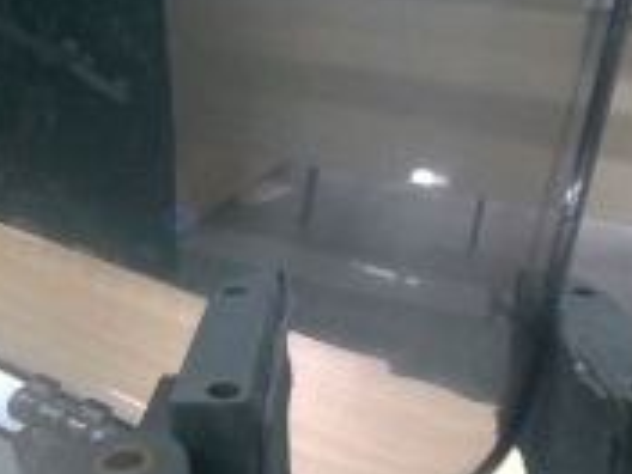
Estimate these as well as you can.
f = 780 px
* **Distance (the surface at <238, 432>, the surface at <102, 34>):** 108 mm
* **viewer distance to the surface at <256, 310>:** 90 mm
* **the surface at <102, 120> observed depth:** 157 mm
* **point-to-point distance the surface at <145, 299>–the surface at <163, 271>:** 8 mm
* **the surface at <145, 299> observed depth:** 147 mm
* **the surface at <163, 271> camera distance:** 143 mm
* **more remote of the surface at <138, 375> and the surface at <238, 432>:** the surface at <138, 375>
